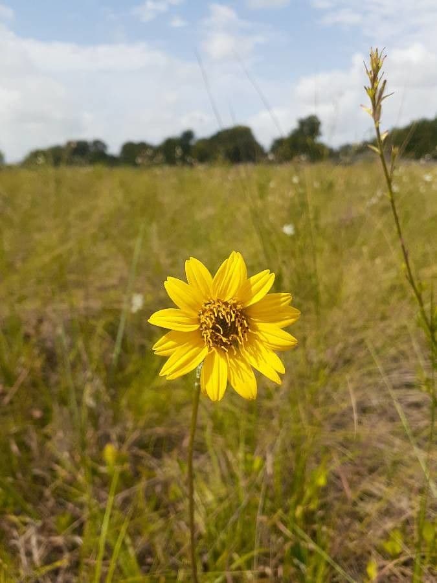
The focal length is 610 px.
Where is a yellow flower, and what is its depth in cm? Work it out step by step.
Location: (224, 326)
Opposite edges: (155, 312), (296, 343)
Size in pixels = √((296 − 155)² + (343 − 312)²) = 144 px
Actual size ≈ 5.6 cm
Depth = focal length × actual size / size in pixels = 610 × 5.6 / 144 = 23.7 cm
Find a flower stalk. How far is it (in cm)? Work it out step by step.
Location: (191, 475)
Opposite edges: (193, 582), (199, 365)
Size in pixels = √((199 − 193)² + (582 − 365)²) = 217 px
Actual size ≈ 7.8 cm
Depth = focal length × actual size / size in pixels = 610 × 7.8 / 217 = 21.9 cm
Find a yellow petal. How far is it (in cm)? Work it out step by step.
Location: (214, 375)
Opposite edges: (213, 400), (216, 350)
Size in pixels = √((216 − 213)² + (400 − 350)²) = 50 px
Actual size ≈ 1.9 cm
Depth = focal length × actual size / size in pixels = 610 × 1.9 / 50 = 23.2 cm
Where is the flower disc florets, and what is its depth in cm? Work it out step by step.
Location: (223, 324)
Opposite edges: (206, 301), (238, 344)
Size in pixels = √((238 − 206)² + (344 − 301)²) = 54 px
Actual size ≈ 2.1 cm
Depth = focal length × actual size / size in pixels = 610 × 2.1 / 54 = 23.7 cm
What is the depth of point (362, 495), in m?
0.353
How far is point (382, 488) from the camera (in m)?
0.346
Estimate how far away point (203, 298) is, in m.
0.245
